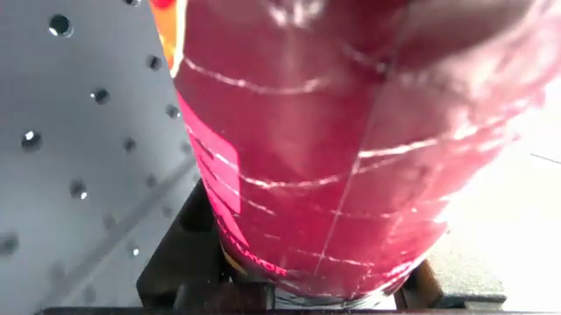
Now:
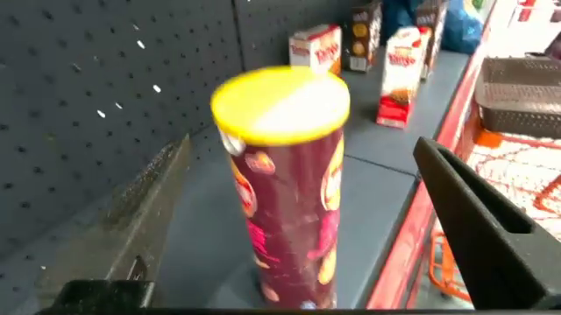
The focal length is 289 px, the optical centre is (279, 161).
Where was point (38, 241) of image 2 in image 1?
out of view
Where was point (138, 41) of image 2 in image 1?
out of view
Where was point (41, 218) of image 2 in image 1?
out of view
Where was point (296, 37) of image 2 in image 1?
out of view
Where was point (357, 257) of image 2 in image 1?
out of view
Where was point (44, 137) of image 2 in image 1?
out of view
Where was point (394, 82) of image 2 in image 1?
out of view
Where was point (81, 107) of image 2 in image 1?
out of view
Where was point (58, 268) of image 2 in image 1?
on the gripper
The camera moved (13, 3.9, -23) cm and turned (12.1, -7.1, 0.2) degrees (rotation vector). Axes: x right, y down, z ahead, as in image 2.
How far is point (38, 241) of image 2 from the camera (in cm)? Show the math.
Same point in image 1: out of view, so can't triangulate
Depth by eye ≈ 30.9 cm
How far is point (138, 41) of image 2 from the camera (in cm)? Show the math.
Same point in image 1: out of view, so can't triangulate
Depth by eye ≈ 31.2 cm
